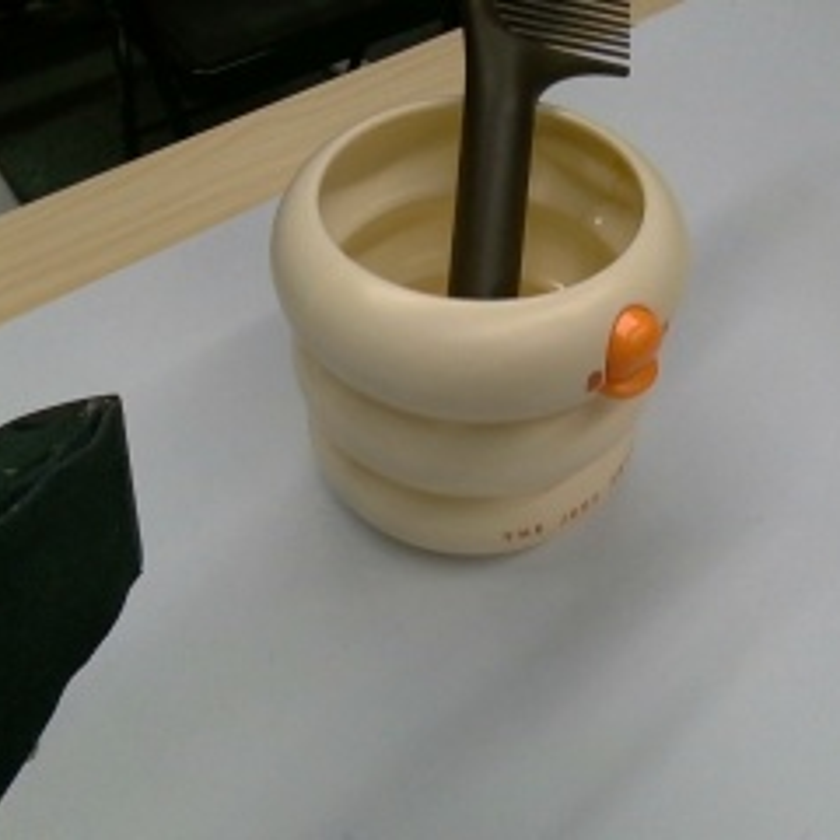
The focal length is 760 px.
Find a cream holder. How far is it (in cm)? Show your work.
Position in the image: (474, 393)
Edges: (292, 325), (666, 325)
Size in pixels = 666 - 292 = 374 px
Physical size ≈ 8.4 cm
Depth = focal length × physical size / size in pixels = 760 × 8.4 / 374 = 17.1 cm
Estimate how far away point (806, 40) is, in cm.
41.7
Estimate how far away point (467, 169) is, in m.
0.19
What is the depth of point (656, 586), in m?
0.22
